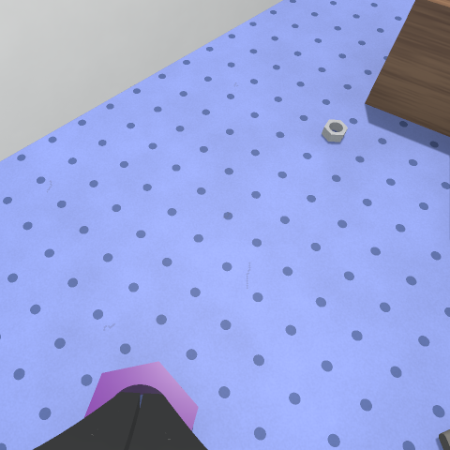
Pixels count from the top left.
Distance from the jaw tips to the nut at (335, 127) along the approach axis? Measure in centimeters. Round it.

Around 9 centimeters

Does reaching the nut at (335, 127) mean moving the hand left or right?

Right

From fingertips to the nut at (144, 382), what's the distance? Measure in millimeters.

Around 9 millimeters

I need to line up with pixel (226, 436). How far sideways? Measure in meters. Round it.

0.03 meters to the right

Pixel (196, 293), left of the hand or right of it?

Right

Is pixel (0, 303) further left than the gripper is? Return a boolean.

True

